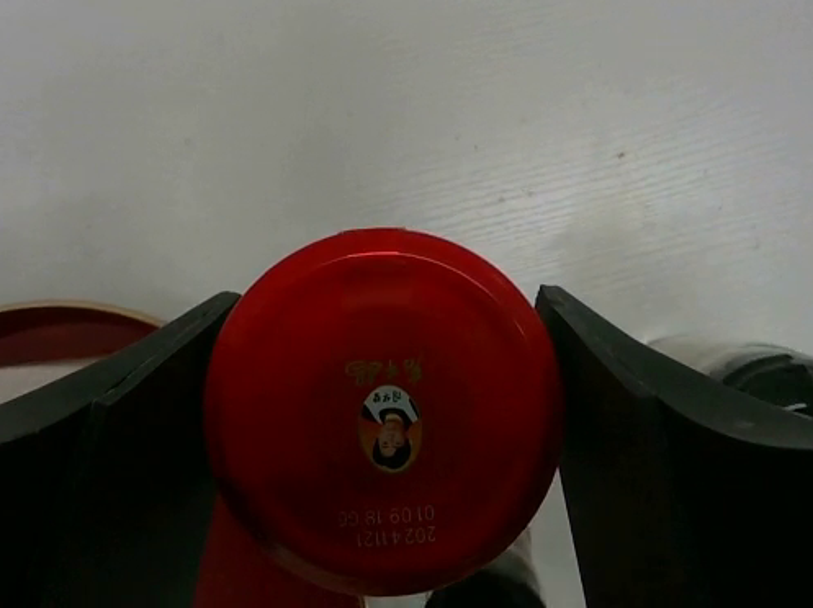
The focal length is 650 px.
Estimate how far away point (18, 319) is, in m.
0.310
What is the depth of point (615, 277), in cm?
30.4
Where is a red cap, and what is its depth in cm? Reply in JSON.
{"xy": [385, 386], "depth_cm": 10.6}
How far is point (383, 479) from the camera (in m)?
0.104
